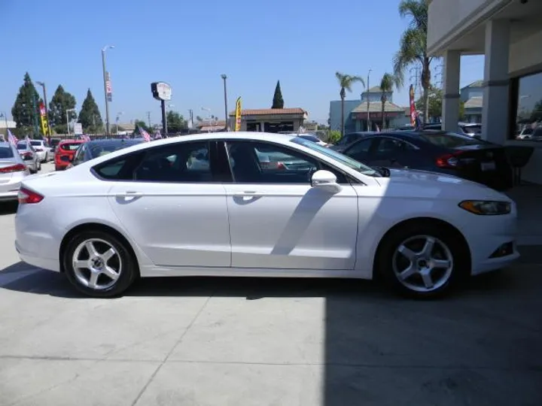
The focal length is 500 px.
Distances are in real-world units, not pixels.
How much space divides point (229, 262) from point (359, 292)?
1313 mm

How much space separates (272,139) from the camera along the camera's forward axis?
4.84m

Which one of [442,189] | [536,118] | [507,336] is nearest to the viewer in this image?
[507,336]

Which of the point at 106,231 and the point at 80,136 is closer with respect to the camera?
the point at 106,231

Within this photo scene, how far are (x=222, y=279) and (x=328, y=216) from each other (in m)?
1.58

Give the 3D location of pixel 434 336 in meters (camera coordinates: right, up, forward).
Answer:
(1.27, -1.04, 3.88)

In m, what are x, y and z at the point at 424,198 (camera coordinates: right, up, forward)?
(1.37, 0.04, 4.47)

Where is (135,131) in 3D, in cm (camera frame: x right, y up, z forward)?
(-1244, 655, 4600)

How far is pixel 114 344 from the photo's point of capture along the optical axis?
12.8 ft

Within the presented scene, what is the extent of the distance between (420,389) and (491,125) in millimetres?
9884

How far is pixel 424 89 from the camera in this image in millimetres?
31125

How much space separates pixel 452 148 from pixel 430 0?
36.6 ft

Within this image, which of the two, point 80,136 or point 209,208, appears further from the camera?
point 80,136

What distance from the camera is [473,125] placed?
80.3 feet

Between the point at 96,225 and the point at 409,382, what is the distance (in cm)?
317

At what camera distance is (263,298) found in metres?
4.80

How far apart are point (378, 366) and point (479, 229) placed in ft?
5.74

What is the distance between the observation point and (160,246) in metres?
4.79

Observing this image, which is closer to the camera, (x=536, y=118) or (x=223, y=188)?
(x=223, y=188)

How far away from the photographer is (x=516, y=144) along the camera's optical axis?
42.3ft

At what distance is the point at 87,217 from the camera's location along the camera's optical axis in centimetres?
477

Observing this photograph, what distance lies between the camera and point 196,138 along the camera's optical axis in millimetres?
4922

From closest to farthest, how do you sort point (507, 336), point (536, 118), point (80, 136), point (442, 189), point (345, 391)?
point (345, 391) < point (507, 336) < point (442, 189) < point (536, 118) < point (80, 136)
